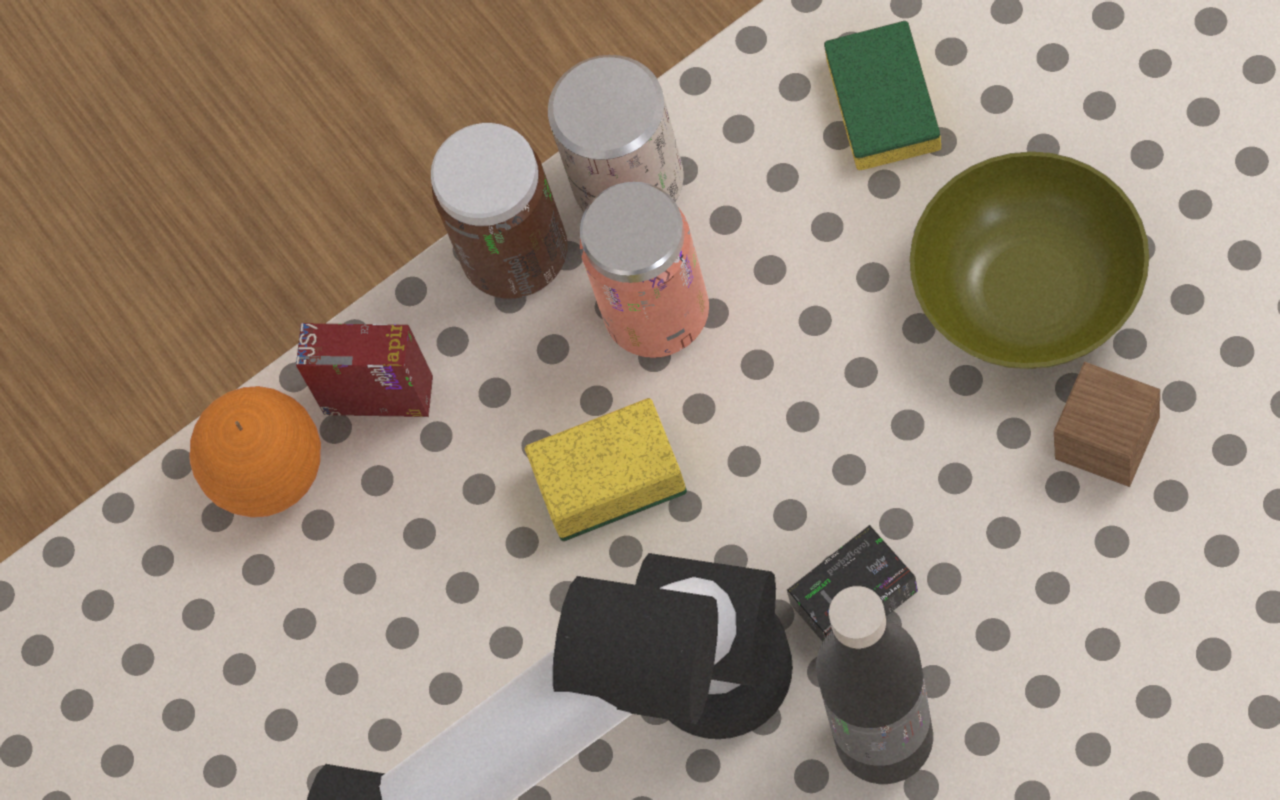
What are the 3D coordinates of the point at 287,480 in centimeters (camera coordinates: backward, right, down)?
(-209.2, -22.0, 5.0)

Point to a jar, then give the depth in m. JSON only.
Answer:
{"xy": [498, 210], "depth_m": 2.070}

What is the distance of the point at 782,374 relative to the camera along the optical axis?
213.6 centimetres

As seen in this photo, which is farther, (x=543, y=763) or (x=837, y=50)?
(x=837, y=50)

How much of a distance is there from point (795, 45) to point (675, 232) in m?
0.24

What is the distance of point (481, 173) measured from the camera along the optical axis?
208.1cm

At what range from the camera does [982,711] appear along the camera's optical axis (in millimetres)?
2032

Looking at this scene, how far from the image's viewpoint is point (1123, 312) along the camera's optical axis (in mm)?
2085

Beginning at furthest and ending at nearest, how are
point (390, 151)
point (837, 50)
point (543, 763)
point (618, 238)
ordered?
point (390, 151) > point (837, 50) > point (618, 238) > point (543, 763)

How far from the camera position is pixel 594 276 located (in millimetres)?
2060

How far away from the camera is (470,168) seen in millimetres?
2084

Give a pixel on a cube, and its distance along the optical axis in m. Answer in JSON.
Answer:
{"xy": [1107, 424], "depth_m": 2.040}

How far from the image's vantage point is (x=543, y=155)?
3.23m

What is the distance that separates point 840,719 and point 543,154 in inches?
54.87

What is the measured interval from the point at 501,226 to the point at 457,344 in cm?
11.9

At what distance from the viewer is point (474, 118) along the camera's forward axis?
3.26 meters

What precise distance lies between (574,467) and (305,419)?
173 millimetres

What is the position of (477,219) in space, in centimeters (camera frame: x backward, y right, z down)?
(-207.4, -10.1, -11.2)

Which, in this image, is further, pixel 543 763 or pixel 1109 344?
pixel 1109 344
